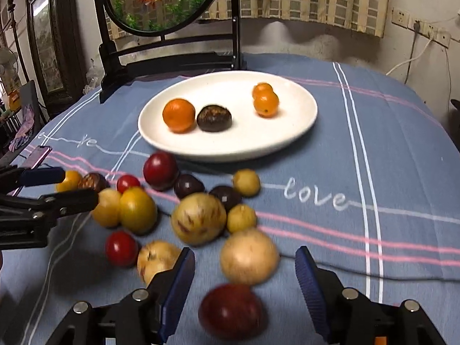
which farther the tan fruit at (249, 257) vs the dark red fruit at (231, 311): tan fruit
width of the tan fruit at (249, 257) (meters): 0.04
